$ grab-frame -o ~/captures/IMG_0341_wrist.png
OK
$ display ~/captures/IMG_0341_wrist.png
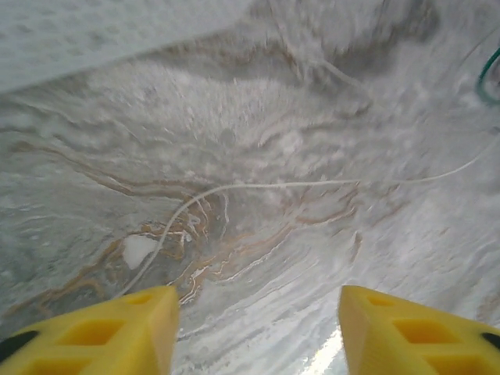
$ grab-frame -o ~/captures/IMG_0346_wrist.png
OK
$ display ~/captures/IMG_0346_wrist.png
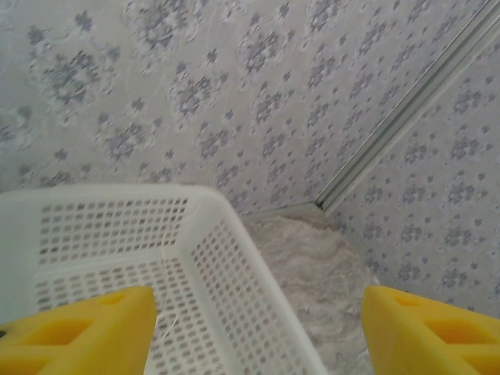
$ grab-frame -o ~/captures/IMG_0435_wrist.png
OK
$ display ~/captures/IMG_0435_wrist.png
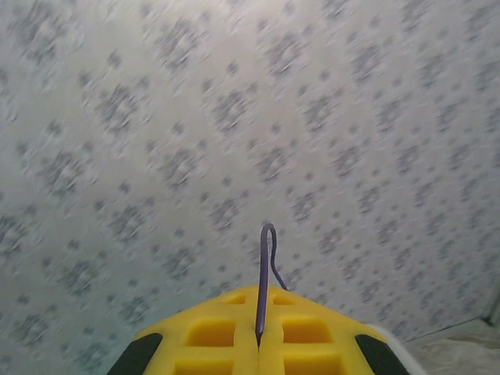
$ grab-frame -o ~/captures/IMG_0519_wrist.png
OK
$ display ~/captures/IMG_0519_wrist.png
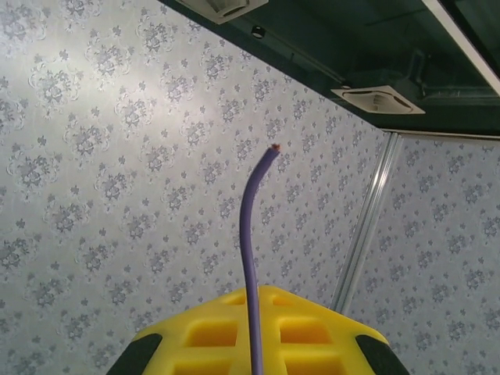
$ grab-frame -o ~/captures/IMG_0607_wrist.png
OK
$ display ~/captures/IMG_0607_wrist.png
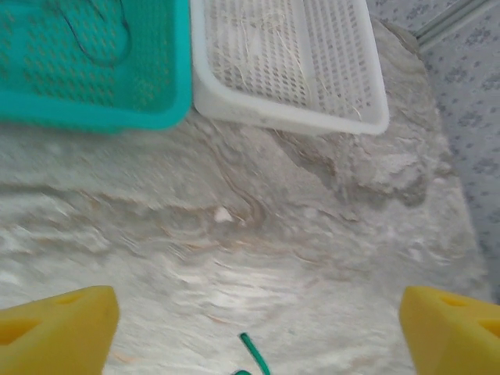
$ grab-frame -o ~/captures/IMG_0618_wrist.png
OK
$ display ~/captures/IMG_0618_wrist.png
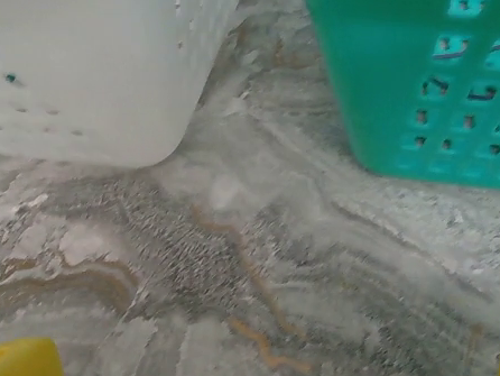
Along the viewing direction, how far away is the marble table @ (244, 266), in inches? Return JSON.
{"value_in": 5.7}
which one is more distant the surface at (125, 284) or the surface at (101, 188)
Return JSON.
{"value": "surface at (101, 188)"}
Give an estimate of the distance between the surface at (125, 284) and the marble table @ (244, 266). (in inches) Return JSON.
{"value_in": 1.6}
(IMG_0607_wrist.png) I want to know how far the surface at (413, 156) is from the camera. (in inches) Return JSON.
{"value_in": 23.4}
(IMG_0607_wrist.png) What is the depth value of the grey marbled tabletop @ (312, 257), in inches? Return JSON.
{"value_in": 15.9}
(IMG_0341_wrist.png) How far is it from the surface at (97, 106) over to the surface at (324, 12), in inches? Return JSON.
{"value_in": 9.3}
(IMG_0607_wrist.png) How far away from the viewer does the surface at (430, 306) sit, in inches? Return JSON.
{"value_in": 3.1}
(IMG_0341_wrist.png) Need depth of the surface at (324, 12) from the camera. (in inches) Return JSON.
{"value_in": 11.9}
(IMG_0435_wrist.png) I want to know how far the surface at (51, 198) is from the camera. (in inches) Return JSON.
{"value_in": 12.3}
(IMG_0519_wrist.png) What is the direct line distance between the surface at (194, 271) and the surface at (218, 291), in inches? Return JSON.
{"value_in": 3.5}
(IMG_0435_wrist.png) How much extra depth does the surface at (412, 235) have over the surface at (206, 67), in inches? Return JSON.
{"value_in": 9.1}
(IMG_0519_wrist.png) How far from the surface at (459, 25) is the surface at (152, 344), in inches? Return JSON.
{"value_in": 102.9}
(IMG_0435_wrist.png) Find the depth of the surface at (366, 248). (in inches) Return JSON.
{"value_in": 20.4}
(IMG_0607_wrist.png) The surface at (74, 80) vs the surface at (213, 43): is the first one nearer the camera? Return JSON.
{"value": true}
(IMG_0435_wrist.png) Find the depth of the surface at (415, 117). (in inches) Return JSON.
{"value_in": 17.6}
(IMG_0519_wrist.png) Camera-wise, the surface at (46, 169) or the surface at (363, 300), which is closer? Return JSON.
{"value": "surface at (46, 169)"}
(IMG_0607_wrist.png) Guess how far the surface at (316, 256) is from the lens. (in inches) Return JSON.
{"value_in": 16.0}
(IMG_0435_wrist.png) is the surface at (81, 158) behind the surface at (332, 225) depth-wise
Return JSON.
{"value": false}
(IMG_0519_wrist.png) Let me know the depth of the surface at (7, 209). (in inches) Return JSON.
{"value_in": 17.5}
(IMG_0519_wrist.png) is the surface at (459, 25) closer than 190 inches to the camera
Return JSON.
{"value": true}
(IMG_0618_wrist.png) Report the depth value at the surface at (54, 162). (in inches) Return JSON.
{"value_in": 7.2}
